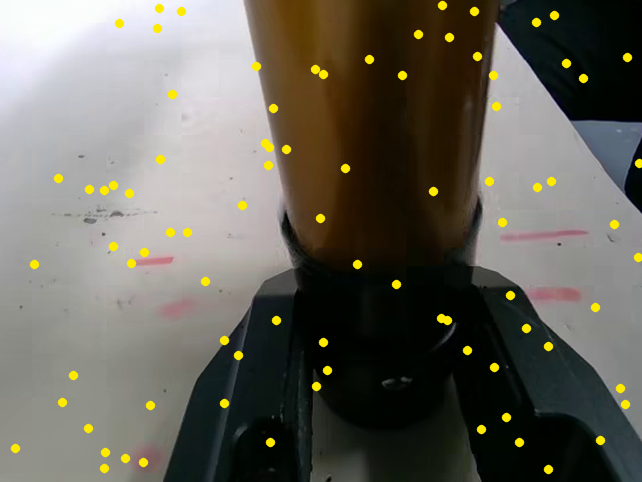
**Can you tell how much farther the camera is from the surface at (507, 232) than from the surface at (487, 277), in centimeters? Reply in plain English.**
From the viewpoint, the surface at (507, 232) is farther than the surface at (487, 277) by approximately 4.0 cm.

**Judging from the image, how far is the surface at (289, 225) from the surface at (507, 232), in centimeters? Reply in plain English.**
The actual distance between the surface at (289, 225) and the surface at (507, 232) is close to 7.3 cm.

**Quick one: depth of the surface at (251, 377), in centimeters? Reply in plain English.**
Along the camera's viewing axis, the surface at (251, 377) is 6.2 cm out.

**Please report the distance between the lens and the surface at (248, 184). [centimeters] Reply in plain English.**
The surface at (248, 184) has a depth from the camera of 14.2 cm.

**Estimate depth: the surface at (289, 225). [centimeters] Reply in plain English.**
From the viewpoint of this photo, the surface at (289, 225) is 7.0 cm away.

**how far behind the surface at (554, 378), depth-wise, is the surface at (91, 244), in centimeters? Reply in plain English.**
With the surface at (554, 378) set to zero depth, the surface at (91, 244) sits at 7.0 cm.

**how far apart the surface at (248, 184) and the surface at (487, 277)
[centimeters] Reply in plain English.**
The estimated distance from the surface at (487, 277) to the surface at (248, 184) is 8.4 cm.

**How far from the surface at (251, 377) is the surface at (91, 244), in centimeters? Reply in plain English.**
The estimated distance from the surface at (251, 377) to the surface at (91, 244) is 9.0 cm.

